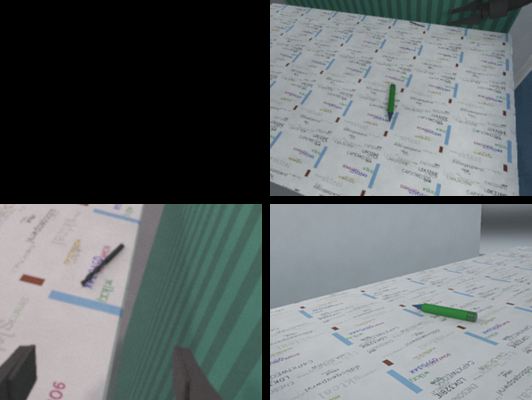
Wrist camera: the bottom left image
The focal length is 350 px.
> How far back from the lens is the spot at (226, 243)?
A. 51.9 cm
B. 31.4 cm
B. 31.4 cm
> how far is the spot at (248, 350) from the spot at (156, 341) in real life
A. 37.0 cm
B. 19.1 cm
A. 37.0 cm
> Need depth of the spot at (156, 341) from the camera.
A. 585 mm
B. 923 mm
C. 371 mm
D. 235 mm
A. 585 mm
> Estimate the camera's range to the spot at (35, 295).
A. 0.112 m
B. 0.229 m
B. 0.229 m
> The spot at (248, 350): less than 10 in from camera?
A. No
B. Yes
B. Yes
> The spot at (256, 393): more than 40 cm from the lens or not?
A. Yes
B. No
B. No
